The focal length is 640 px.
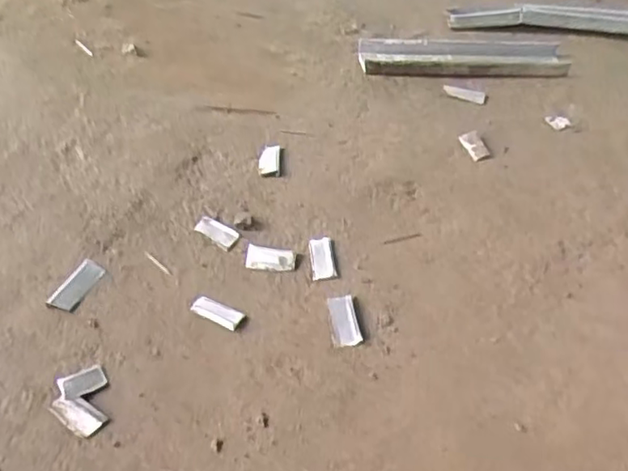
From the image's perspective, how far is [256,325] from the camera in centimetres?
51.7

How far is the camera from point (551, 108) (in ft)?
2.35

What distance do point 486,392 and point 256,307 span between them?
19.1 centimetres

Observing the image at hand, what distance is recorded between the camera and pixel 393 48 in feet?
2.56

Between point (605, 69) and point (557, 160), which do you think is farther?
point (605, 69)

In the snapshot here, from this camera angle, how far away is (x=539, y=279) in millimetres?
551

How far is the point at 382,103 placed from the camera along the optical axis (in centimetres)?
71.6

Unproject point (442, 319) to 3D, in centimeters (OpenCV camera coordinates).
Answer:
(10.5, 6.8, 52.6)

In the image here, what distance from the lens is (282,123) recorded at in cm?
68.2

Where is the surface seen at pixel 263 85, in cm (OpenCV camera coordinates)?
(-5.7, -17.0, 72.8)

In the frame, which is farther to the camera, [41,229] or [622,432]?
[41,229]

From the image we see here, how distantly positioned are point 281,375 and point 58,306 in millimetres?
183

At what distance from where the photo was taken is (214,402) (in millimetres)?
469

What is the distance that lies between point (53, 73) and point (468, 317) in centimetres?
51.5

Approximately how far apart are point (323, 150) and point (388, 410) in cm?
28.9

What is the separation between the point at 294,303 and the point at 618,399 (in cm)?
25.7

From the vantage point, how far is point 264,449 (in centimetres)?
44.5

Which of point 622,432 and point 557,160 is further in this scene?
point 557,160

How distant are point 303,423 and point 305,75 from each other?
0.43 metres

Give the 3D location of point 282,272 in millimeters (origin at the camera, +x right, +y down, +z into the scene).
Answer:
(-27, 31, 550)

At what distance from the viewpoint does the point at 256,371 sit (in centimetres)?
49.0

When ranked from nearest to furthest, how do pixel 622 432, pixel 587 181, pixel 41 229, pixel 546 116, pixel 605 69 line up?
pixel 622 432 → pixel 41 229 → pixel 587 181 → pixel 546 116 → pixel 605 69

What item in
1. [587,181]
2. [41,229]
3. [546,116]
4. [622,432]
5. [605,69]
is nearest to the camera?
[622,432]
